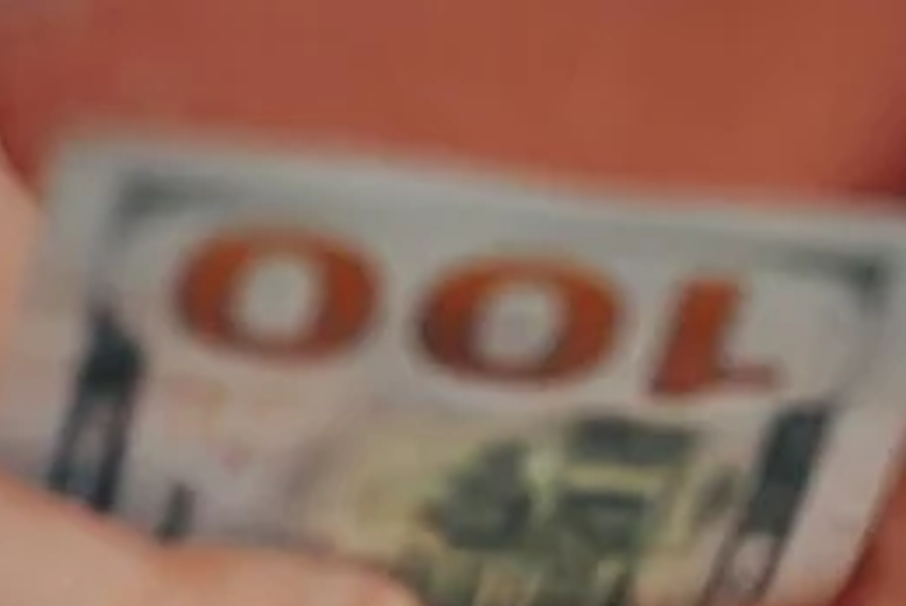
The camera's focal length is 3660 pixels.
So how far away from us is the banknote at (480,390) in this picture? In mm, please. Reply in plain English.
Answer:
The range from the camera to the banknote at (480,390) is 268 mm.
